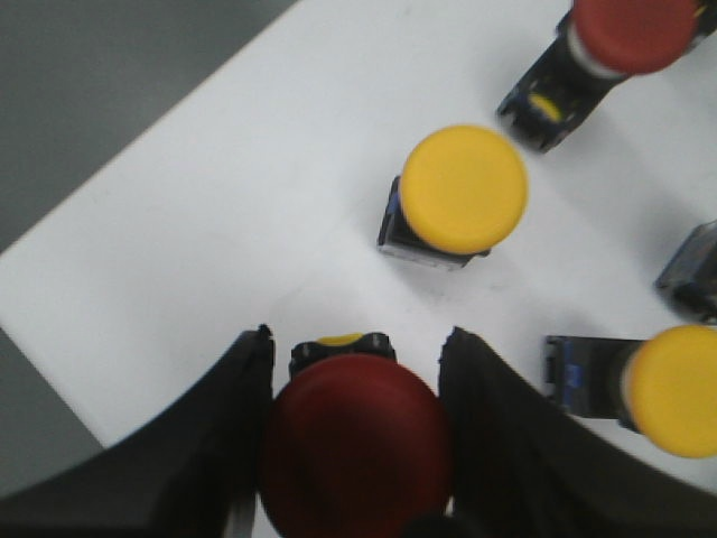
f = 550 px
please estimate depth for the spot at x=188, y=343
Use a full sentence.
The estimated depth of the spot at x=188, y=343 from the camera is 8.8 inches.
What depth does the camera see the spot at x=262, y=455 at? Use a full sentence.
The spot at x=262, y=455 is at a depth of 4.1 inches.
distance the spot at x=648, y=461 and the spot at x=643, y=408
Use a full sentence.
The distance separating the spot at x=648, y=461 and the spot at x=643, y=408 is roughly 3.6 inches.
